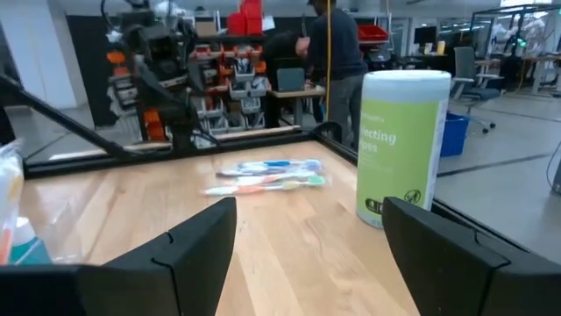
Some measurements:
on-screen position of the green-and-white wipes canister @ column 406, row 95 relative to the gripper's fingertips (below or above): above
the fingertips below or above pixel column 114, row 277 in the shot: above
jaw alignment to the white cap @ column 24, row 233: left by 11 inches, down by 5 inches
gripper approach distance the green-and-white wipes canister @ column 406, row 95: 9 inches
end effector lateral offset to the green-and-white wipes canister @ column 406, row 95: right by 5 inches
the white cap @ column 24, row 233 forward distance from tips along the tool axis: 6 inches
